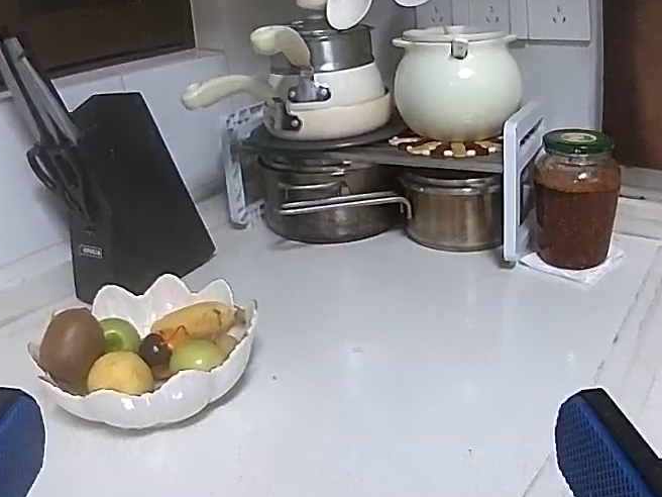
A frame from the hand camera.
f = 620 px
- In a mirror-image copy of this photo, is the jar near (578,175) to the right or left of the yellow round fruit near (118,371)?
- Left.
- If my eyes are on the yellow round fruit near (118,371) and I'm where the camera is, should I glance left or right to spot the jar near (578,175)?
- Right.
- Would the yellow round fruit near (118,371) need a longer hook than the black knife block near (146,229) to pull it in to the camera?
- No.
